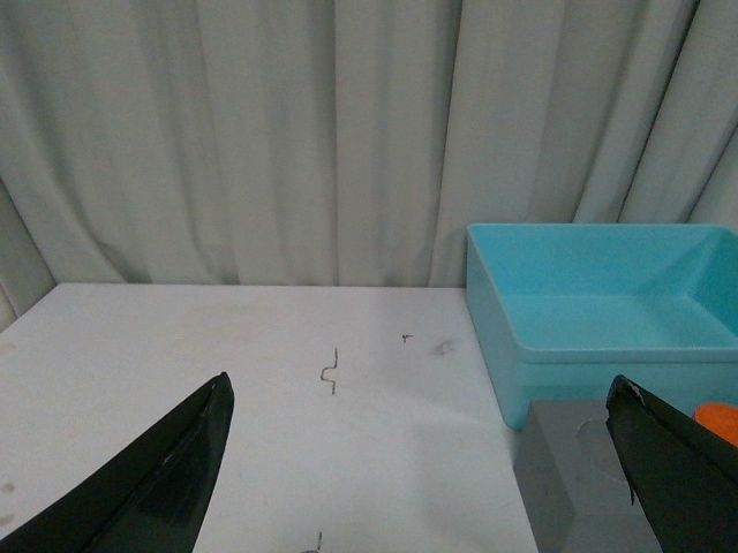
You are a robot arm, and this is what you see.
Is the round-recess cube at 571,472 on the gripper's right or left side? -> Right for the round-recess cube at 571,472.
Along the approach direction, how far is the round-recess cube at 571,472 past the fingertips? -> 11.0 cm or so.
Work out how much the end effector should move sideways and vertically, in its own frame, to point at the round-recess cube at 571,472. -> Shift 11.8 cm right and 17.6 cm down.
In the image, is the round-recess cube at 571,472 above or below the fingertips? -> In the image, the round-recess cube at 571,472 is below the fingertips.
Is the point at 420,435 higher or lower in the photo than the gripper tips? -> In the photo, the point at 420,435 appears lower than the gripper tips.
